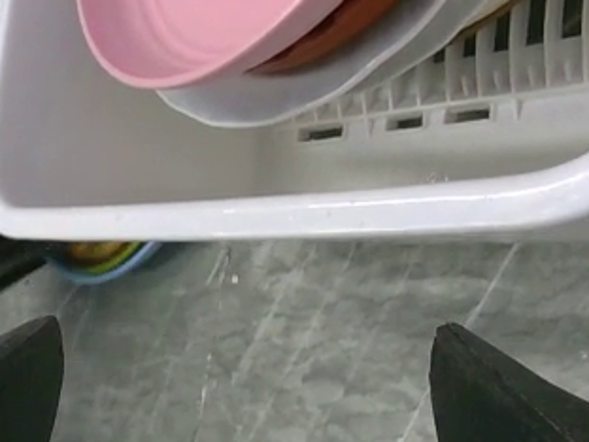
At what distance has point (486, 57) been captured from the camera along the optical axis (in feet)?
1.06

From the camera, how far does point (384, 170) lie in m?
0.35

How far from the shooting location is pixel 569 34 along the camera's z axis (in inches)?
11.87

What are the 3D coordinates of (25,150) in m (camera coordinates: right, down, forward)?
(-0.112, -0.029, 0.306)

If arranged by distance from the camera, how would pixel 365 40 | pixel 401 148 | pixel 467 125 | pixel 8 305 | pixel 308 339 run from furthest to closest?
pixel 8 305 > pixel 308 339 > pixel 401 148 > pixel 467 125 > pixel 365 40

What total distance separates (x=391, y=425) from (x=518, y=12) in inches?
7.59

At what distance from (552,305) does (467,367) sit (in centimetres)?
20.8

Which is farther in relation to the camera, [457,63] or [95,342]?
[95,342]

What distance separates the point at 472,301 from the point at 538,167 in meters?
0.07

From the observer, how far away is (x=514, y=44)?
1.035 feet

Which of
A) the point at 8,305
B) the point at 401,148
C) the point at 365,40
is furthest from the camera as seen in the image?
the point at 8,305

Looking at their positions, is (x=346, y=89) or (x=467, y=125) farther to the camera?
(x=467, y=125)

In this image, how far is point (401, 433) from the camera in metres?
0.34

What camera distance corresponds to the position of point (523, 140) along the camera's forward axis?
309 mm

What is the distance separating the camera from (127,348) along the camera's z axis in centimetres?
48.6

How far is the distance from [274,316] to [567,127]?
0.606 ft

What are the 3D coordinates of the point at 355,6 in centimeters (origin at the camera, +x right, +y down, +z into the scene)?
(1.7, -5.9, 20.9)

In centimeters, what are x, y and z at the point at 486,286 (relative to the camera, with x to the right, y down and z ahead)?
(8.5, 2.9, 33.1)

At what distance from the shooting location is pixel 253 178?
1.303ft

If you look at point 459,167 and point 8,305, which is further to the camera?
point 8,305

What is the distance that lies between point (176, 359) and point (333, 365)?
0.12 meters

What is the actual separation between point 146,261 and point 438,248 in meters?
0.22

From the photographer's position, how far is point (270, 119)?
0.25 meters
